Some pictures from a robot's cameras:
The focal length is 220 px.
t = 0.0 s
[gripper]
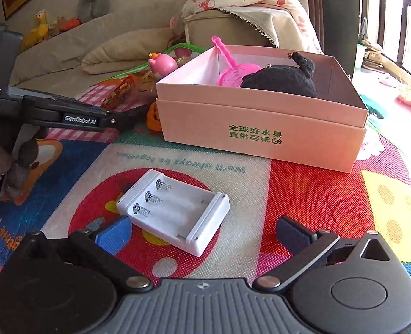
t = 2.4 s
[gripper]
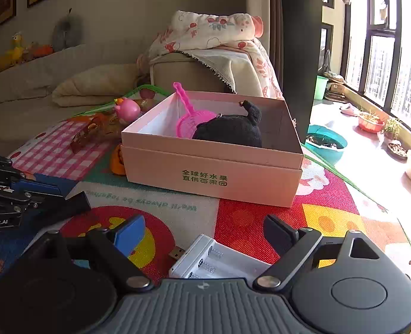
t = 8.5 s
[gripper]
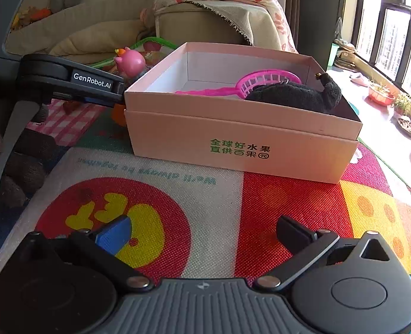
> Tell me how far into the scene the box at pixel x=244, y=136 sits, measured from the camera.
16.8 cm
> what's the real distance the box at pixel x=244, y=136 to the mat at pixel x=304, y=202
7.3 cm
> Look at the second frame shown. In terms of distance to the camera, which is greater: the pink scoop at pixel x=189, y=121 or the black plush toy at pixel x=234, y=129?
the pink scoop
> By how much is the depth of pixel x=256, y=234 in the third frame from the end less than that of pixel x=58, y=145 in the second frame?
20.6 cm
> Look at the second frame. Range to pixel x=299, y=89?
95.6 cm
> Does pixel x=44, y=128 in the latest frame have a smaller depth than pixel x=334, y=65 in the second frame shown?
yes
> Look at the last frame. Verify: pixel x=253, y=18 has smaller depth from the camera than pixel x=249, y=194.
no
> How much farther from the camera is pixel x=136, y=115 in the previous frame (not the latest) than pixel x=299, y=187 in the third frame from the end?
15.8 cm
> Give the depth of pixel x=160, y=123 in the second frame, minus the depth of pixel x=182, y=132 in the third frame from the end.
10.7 cm
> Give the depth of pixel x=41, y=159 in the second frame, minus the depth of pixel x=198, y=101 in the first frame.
12.2 cm
